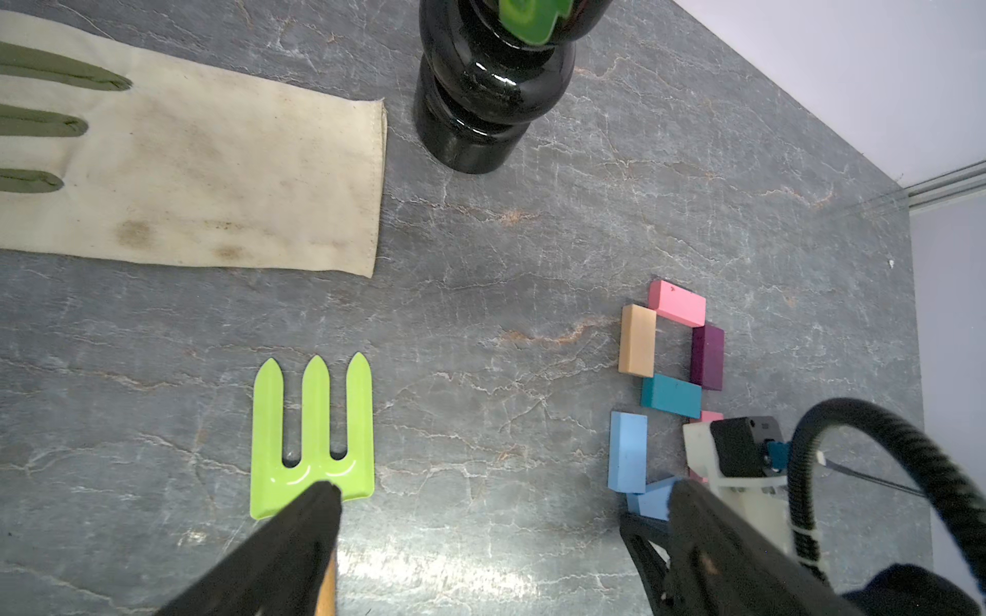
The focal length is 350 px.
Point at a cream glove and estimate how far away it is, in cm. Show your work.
Location: (186, 171)
Edge pixels: (174, 265), (195, 62)
Apparent size = sqrt((195 - 174)**2 + (265 - 62)**2) = 204 px
True size ~ 13.1 cm
Depth = focal length * true size / apparent size = 350 * 13.1 / 204 = 22.5 cm
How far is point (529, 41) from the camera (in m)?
0.186
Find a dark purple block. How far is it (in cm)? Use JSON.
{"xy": [707, 357], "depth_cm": 34.6}
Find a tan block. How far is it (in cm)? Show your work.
Location: (637, 339)
Edge pixels: (635, 375), (639, 306)
Apparent size = sqrt((639 - 635)**2 + (375 - 306)**2) = 69 px
True size ~ 6.0 cm
Depth = focal length * true size / apparent size = 350 * 6.0 / 69 = 30.4 cm
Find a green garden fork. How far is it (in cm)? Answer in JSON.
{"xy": [312, 437], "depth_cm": 22.2}
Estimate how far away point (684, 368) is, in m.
0.351
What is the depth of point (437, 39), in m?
0.204
